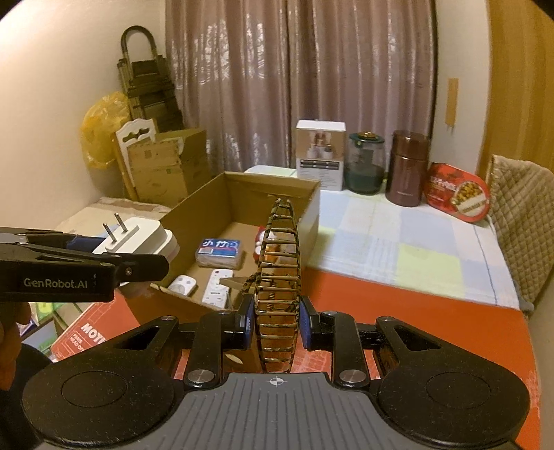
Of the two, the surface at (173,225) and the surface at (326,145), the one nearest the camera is the surface at (173,225).
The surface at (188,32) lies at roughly 1405 millimeters from the camera.
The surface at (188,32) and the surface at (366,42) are 1290 millimeters apart.
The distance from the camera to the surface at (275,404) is 48 millimeters.
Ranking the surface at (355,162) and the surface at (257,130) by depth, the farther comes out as the surface at (257,130).
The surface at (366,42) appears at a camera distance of 1117 millimeters.
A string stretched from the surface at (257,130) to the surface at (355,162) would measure 1234 millimeters.
